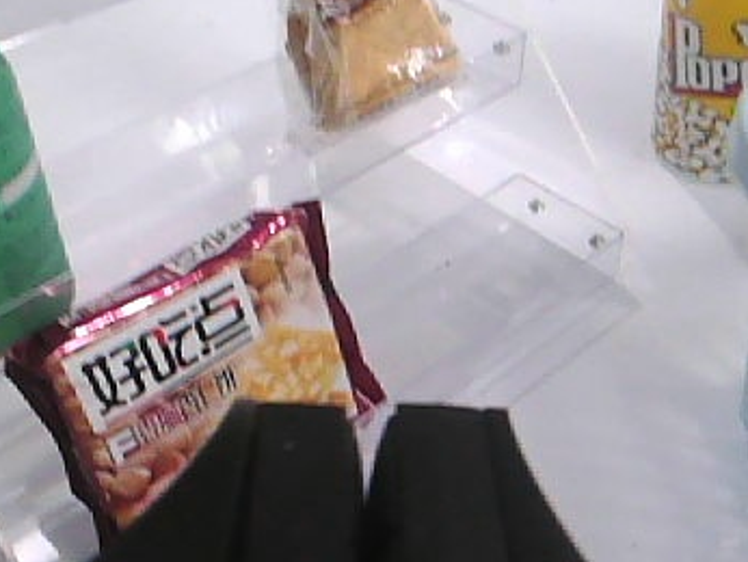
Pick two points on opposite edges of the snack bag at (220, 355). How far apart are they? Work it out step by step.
Physical span ≈ 13.6 cm
Edge pixels: (54, 439), (338, 297)
Span in pixels = √((338 - 54)² + (439 - 297)²) = 318 px
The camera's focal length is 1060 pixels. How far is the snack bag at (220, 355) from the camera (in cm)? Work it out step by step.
Depth = focal length · physical span / span in pixels = 1060 · 13.6 / 318 = 45.3 cm
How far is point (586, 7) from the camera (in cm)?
82.3
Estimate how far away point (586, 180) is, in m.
0.665
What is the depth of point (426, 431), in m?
0.110
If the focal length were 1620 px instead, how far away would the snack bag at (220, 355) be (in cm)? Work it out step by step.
Depth = focal length · physical span / span in pixels = 1620 · 13.6 / 318 = 69.3 cm
